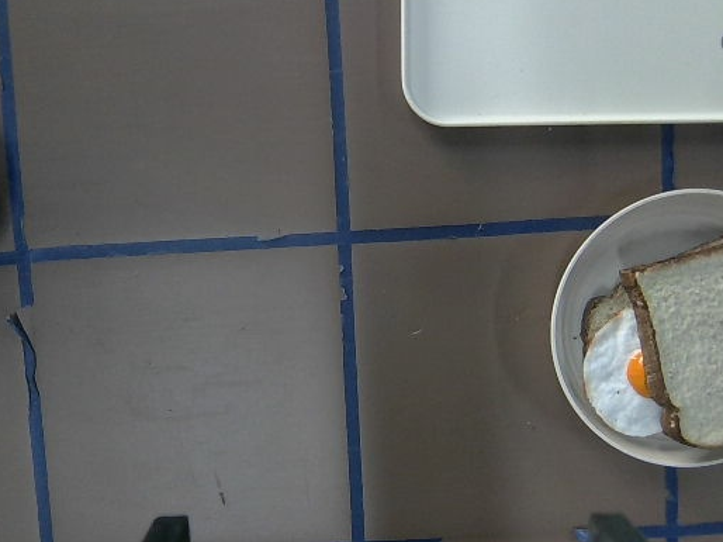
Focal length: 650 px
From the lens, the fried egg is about 0.471m away.
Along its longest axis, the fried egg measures 0.083m.
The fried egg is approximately 0.040m in width.
